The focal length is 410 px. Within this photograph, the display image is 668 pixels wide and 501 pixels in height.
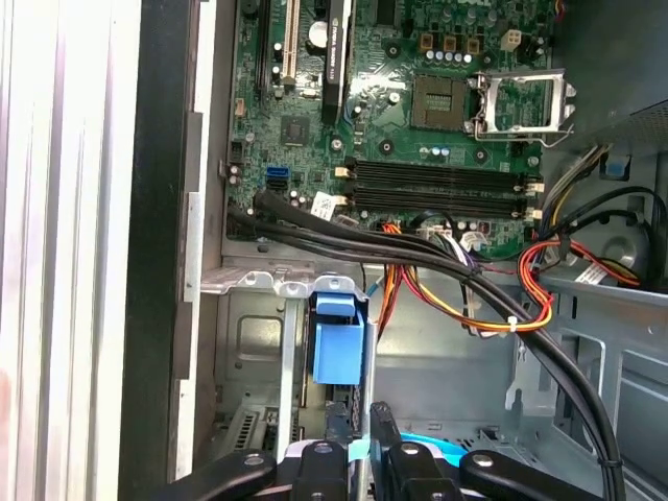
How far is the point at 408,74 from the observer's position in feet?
1.048

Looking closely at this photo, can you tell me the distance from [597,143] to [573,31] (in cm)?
8.5

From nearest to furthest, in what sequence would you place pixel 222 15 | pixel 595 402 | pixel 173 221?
pixel 173 221 → pixel 595 402 → pixel 222 15

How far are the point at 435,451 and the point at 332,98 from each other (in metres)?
0.205

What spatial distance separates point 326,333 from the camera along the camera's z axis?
7.14 inches

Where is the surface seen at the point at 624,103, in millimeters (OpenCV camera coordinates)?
(180, -94, 253)

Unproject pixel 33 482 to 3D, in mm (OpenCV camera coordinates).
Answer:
(-242, 183, 329)

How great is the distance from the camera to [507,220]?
330mm

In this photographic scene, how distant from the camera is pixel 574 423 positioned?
29.3 cm

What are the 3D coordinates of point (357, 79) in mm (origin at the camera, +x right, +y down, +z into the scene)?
(18, -135, 318)

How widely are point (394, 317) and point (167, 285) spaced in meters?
0.220

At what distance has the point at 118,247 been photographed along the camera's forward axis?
324 mm

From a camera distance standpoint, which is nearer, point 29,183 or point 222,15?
point 222,15

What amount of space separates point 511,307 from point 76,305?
0.323 m

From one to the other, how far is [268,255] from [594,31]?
282 mm

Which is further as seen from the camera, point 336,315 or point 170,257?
point 336,315

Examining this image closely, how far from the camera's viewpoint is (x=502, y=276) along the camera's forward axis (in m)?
0.330

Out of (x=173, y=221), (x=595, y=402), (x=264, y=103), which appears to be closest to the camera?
(x=173, y=221)

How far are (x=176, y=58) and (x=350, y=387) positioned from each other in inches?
6.08

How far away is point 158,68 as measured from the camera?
157 mm

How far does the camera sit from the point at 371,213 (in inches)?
12.57

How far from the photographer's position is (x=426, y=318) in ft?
1.134
